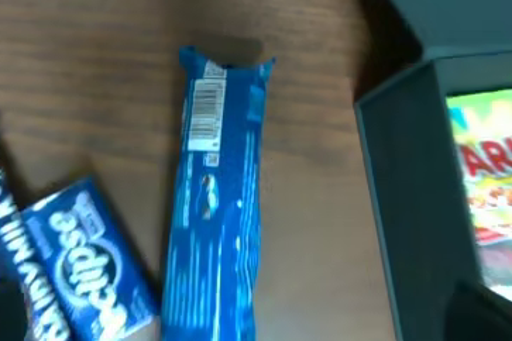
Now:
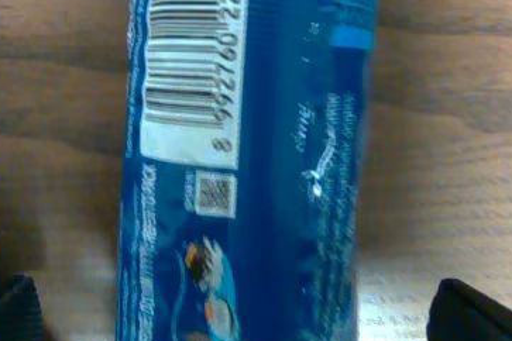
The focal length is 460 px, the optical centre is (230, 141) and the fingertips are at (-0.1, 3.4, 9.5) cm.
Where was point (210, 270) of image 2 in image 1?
[210, 183]
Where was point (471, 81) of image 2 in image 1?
[309, 144]
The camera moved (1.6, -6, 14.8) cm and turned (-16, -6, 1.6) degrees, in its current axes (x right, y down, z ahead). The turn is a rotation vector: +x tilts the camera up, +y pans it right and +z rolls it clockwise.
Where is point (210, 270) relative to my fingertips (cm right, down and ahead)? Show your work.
Same point in image 1: (210, 183)
Lens distortion: small
Without the rotation = (210, 183) rotated by (16, 6, -1.6) degrees = (258, 53)
Shift in y = 53 - 270 = -217 px
Pixels from centre = 53 - 141 = -88 px
Depth = (focal length * move down - pixels from centre * move ahead) / shift = (460 * (-6) - (-88) * 14.8) / (-217) = (-2760 - (-1302.4)) / (-217) = -1457.6 / (-217) = 6.7 cm
Right of the camera = (x - centre x) * depth / focal length = (210 - 230) * 6.7 / 460 = -0.3 cm
Down from the camera = (y - centre y) * depth / focal length = (270 - 141) * 6.7 / 460 = 1.9 cm
Offset = (right, down, depth) - fingertips = (-0.3, 1.9, 6.7) - (-0.1, 3.4, 9.5) = (-0.2, -1.5, -2.8) cm
Between the fingers? no
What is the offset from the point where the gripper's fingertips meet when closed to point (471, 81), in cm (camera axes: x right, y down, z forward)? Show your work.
Same point in image 1: (309, 144)
Lens distortion: small
Without the rotation = (309, 144) rotated by (16, 6, -1.6) degrees = (362, 8)
Shift in x = 362 - 471 = -109 px
Pixels from centre = 362 - 230 = 132 px
Depth = (focal length * move right - pixels from centre * move ahead) / shift = (460 * 1.6 - 132 * 14.8) / (-109) = (736 - 1953.6) / (-109) = -1217.6 / (-109) = 11.2 cm
Right of the camera = (x - centre x) * depth / focal length = (471 - 230) * 11.2 / 460 = 5.9 cm
Down from the camera = (y - centre y) * depth / focal length = (81 - 141) * 11.2 / 460 = -1.5 cm
Offset = (right, down, depth) - fingertips = (5.9, -1.5, 11.2) - (-0.1, 3.4, 9.5) = (6.0, -4.9, 1.7) cm
Between the fingers? no
